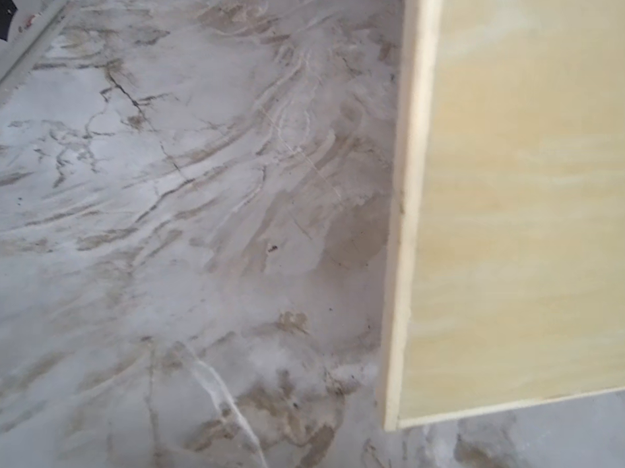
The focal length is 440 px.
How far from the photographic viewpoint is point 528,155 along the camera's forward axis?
3.30 inches

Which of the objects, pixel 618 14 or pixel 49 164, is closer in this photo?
pixel 618 14

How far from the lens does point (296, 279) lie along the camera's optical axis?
0.650 ft

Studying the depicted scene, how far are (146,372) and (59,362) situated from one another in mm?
34

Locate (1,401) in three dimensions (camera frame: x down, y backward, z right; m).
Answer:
(0.058, -0.161, -0.114)

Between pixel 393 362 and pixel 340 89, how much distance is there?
0.22 metres

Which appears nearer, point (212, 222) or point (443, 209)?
point (443, 209)

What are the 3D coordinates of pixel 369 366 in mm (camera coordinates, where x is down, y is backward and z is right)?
(50, -173, 23)

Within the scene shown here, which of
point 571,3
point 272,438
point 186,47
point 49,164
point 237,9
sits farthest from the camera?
point 237,9

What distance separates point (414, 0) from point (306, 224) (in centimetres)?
15.3

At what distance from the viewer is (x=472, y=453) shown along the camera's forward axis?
0.15 m

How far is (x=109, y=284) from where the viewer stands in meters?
0.19

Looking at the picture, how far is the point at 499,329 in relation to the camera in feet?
0.34

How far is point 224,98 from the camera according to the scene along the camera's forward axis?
28.1 centimetres

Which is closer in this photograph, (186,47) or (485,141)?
(485,141)

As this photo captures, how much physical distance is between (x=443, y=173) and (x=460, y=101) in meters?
0.01

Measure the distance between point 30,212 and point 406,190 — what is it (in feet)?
0.67

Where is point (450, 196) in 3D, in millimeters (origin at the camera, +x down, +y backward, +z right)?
(-6, -85, 26)

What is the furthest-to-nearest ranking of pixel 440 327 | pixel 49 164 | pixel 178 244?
pixel 49 164 > pixel 178 244 > pixel 440 327

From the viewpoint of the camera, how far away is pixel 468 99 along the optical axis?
7.7 centimetres

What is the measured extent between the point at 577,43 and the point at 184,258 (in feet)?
0.55

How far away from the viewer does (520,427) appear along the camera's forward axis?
0.526ft

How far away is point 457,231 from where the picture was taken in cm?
8.9
